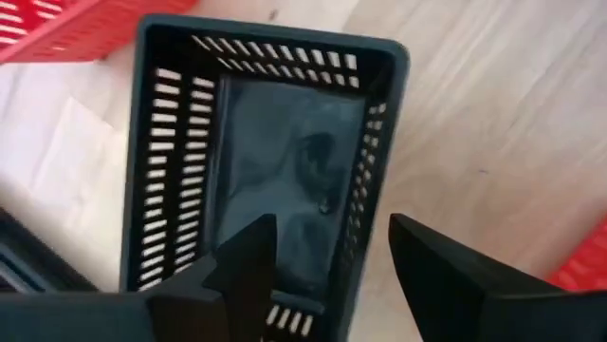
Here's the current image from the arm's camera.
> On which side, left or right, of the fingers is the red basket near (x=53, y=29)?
Left
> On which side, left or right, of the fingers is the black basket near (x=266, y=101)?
Left
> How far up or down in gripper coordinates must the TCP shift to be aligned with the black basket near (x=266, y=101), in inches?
Up: 1.4 inches
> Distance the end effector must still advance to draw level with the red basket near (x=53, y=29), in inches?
Approximately 2.4 inches
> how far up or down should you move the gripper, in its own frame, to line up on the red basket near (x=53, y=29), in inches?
Up: 2.7 inches
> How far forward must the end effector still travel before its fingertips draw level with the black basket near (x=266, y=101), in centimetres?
Approximately 6.6 centimetres
